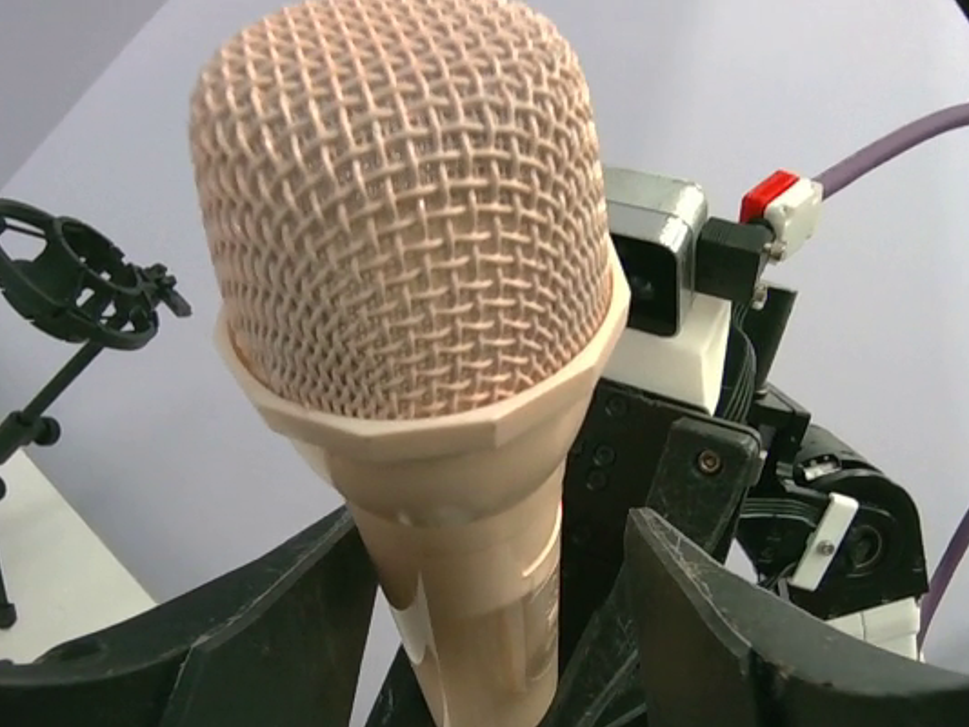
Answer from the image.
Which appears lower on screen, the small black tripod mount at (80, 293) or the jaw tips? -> the jaw tips
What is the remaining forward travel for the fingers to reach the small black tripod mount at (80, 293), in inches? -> 7.8 in
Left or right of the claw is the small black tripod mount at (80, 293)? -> left
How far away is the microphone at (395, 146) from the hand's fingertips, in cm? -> 9.8 cm
